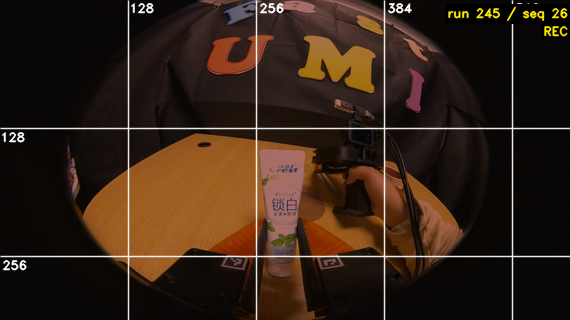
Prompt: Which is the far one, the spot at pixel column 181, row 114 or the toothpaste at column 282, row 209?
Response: The spot at pixel column 181, row 114

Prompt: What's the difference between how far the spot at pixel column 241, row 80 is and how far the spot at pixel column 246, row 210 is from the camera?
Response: ~23.2 cm

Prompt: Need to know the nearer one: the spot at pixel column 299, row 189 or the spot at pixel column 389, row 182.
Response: The spot at pixel column 299, row 189

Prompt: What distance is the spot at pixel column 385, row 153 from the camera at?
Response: ~59.4 cm

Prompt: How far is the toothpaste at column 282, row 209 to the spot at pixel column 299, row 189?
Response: ~2.5 cm

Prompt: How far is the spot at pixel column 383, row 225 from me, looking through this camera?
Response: ~20.9 cm

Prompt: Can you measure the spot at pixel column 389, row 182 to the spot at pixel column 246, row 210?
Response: ~22.9 cm

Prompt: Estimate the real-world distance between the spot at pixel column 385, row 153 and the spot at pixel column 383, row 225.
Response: ~54.5 cm

